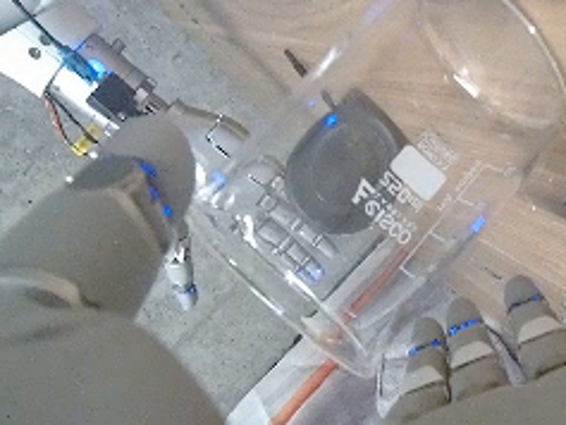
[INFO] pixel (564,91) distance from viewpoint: 13.8 centimeters.
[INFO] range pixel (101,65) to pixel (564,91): 42.1 centimeters.
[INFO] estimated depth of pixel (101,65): 49.8 centimeters.
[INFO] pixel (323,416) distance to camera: 92.2 centimeters.
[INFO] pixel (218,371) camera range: 114.4 centimeters.
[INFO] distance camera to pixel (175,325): 111.2 centimeters.
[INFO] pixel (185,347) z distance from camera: 112.4 centimeters.
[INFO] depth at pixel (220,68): 97.5 centimeters.
